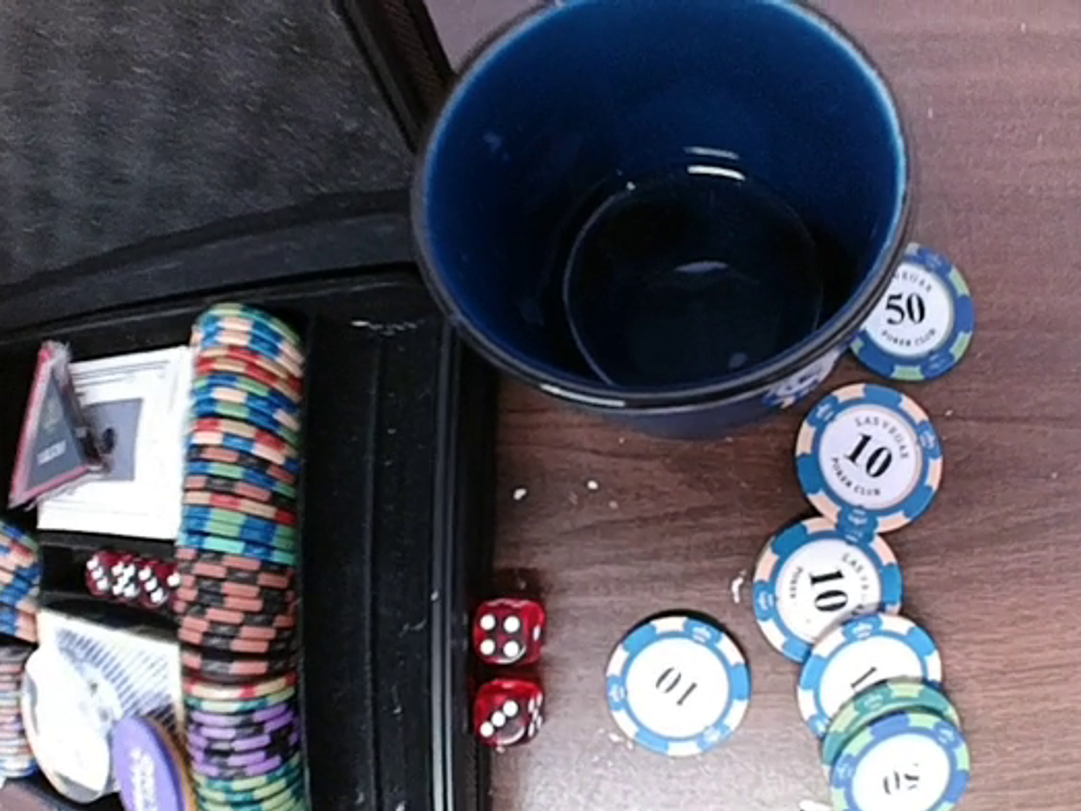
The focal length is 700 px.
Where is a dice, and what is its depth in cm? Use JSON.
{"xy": [510, 624], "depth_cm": 18.5}
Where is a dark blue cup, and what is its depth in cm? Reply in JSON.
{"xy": [661, 195], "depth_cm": 17.9}
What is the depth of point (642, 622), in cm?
19.2
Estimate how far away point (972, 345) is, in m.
0.173
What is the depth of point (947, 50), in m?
0.174
